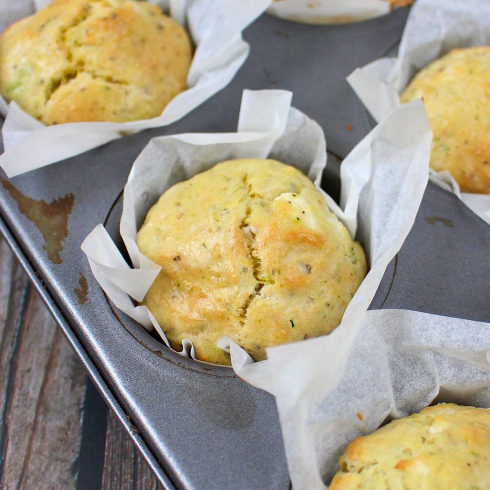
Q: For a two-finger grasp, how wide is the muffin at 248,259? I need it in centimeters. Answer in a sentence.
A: The breadth of the muffin at 248,259 is about 6.7 cm.
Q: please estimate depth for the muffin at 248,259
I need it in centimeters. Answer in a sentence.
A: The distance between the lens and the muffin at 248,259 is 23.7 cm.
